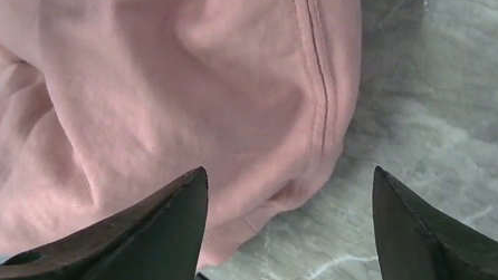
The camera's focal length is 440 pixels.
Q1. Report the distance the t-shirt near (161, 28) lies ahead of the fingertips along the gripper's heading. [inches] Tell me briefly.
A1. Looks like 1.7 in.

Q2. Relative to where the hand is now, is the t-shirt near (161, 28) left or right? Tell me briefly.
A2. Left, that's it.

